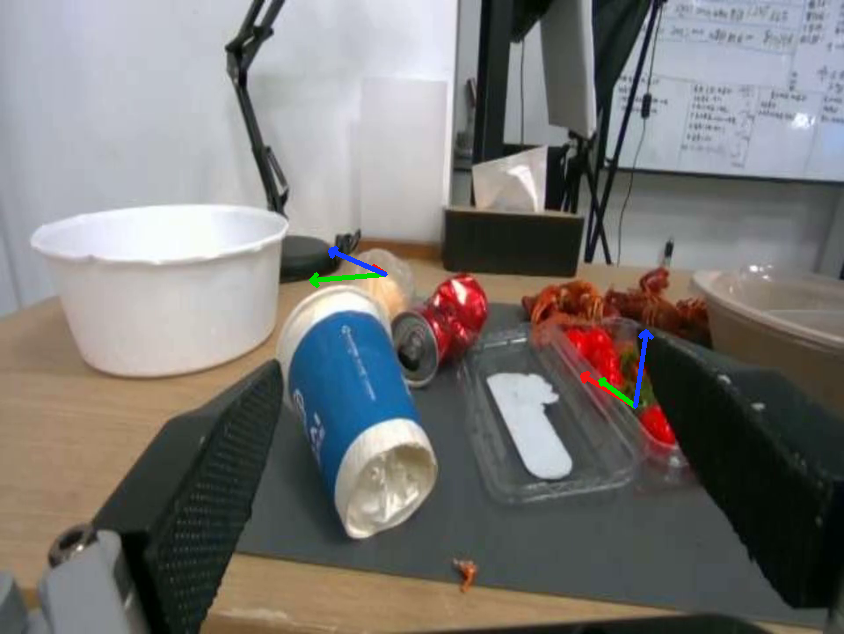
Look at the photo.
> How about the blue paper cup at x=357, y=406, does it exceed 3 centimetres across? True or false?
true
